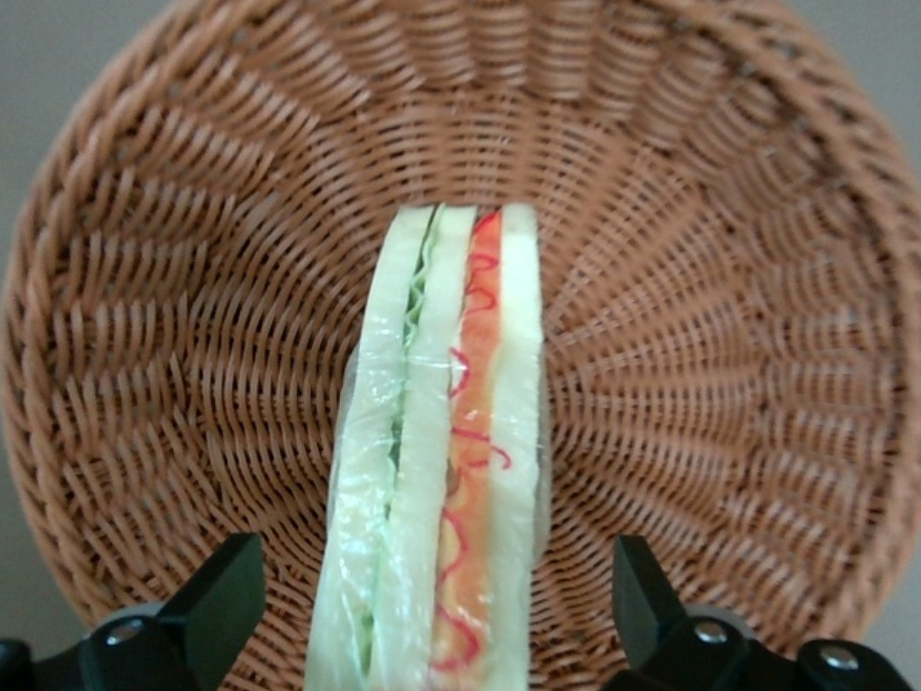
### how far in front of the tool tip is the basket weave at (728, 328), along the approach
2.6in.

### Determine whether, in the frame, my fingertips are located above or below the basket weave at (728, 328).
Below.

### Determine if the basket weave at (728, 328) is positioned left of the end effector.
No.

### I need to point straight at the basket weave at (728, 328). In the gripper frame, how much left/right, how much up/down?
Right 4.0in and up 2.0in.

